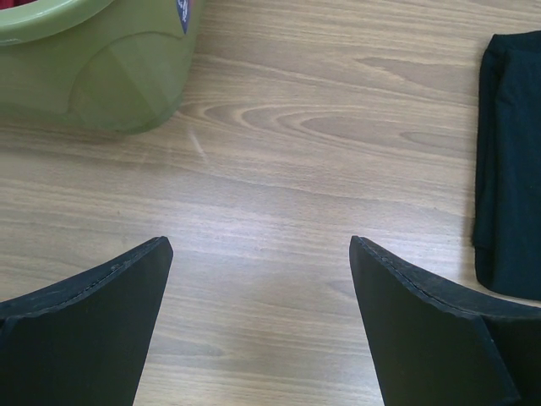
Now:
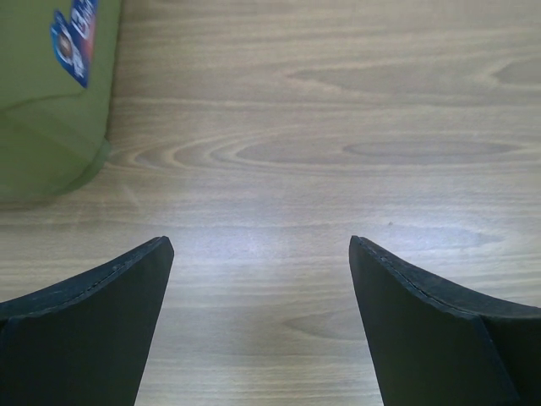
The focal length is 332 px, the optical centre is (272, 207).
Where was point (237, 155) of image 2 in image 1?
[302, 124]
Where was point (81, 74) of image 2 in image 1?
[184, 19]
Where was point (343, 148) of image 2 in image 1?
[400, 134]
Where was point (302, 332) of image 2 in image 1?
[343, 294]
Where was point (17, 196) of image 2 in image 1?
[101, 125]
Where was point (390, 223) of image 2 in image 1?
[435, 209]
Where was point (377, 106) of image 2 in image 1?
[435, 101]
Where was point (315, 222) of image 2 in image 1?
[367, 197]
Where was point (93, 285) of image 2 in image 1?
on the gripper
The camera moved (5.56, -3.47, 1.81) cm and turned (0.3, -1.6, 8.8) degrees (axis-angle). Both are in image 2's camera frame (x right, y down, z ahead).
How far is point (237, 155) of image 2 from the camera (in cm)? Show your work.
Same point in image 1: (302, 124)
Lens distortion: small
Without the rotation = (302, 124) rotated by (-0.3, 1.6, -8.8) degrees = (298, 121)
Disparity in x = 298 - 237 = 61 px
Pixels from centre = 298 - 272 = 26 px
Depth = (focal length * move right - pixels from centre * move ahead) / disparity = (332 * 5.56 - 26 * 1.81) / 61 = (1845.92 - 47.06) / 61 = 1798.86 / 61 = 29.5 cm
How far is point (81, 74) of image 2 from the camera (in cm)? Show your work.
Same point in image 1: (184, 19)
Lens distortion: small
Without the rotation = (184, 19) rotated by (-0.3, 1.6, -8.8) degrees = (167, 38)
Disparity in x = 167 - 81 = 86 px
Pixels from centre = 167 - 272 = -105 px
Depth = (focal length * move right - pixels from centre * move ahead) / disparity = (332 * 5.56 - (-105) * 1.81) / 86 = (1845.92 - (-190.05)) / 86 = 2035.97 / 86 = 23.7 cm
